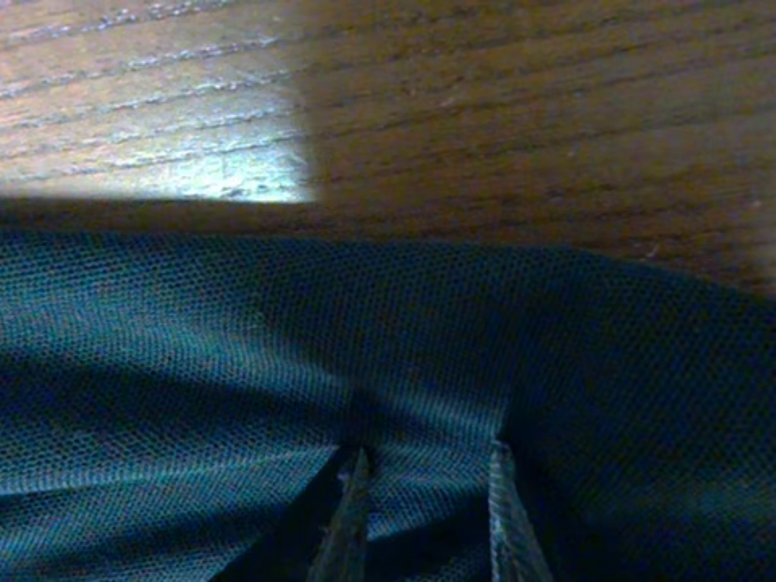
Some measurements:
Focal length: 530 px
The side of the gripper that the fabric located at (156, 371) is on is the left.
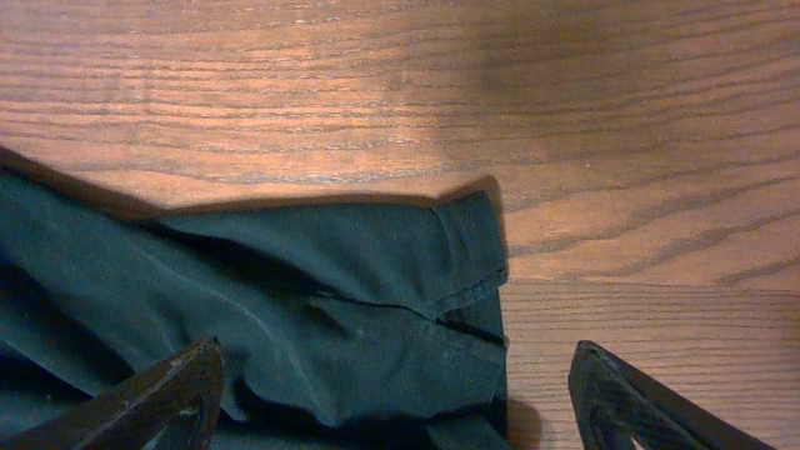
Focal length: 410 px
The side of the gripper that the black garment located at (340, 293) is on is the left.
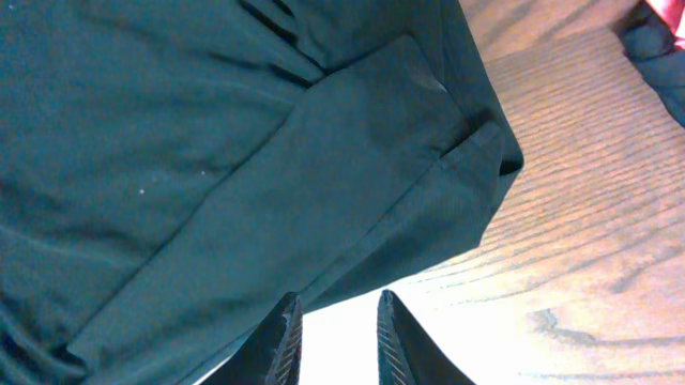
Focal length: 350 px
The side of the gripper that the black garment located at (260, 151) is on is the left.
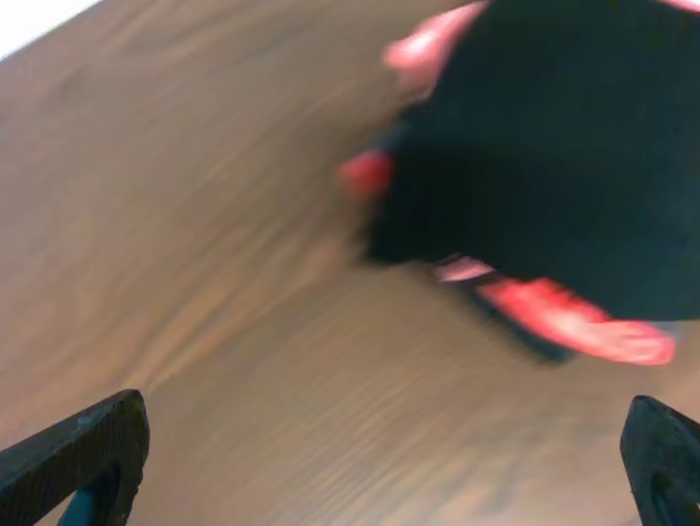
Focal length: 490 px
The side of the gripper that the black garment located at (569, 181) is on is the right.
